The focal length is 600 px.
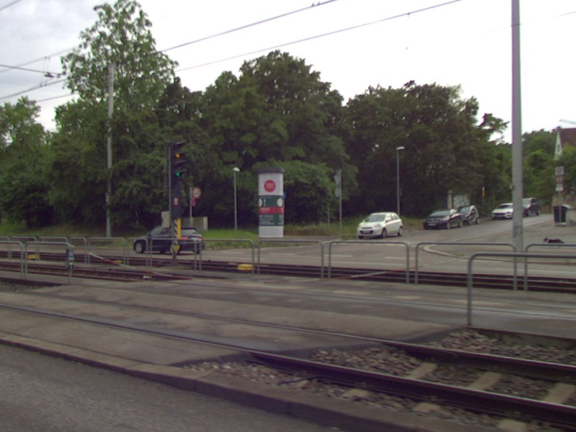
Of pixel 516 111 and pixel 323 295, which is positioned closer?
pixel 323 295

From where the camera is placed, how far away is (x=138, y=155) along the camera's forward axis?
3785cm

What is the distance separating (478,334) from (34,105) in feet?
245

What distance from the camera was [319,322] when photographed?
838 centimetres

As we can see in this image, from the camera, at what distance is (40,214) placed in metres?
46.7

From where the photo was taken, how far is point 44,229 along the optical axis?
47337mm

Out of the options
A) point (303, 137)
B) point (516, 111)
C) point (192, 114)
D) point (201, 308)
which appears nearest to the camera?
point (201, 308)

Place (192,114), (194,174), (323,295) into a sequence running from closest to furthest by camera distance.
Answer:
(323,295)
(194,174)
(192,114)

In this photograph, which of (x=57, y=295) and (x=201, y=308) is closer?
(x=201, y=308)

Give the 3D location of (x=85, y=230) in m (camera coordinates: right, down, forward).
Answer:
(-14.84, 1.07, 42.41)

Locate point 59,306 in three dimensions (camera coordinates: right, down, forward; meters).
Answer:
(-4.15, 1.61, 10.50)

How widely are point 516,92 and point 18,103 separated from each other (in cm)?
6488

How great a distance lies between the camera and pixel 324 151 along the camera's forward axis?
159ft

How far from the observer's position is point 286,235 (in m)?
39.4

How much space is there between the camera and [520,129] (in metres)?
24.1

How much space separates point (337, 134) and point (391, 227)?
1738 centimetres

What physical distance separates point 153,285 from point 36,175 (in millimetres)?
37271

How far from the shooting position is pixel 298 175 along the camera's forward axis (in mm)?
40971

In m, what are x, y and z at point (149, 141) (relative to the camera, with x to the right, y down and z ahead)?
(-9.25, -4.87, 39.14)

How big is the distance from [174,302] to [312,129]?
3741 centimetres

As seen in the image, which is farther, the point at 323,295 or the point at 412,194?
the point at 412,194

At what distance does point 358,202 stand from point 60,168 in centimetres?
3337

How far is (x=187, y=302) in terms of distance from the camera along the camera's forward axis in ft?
34.4
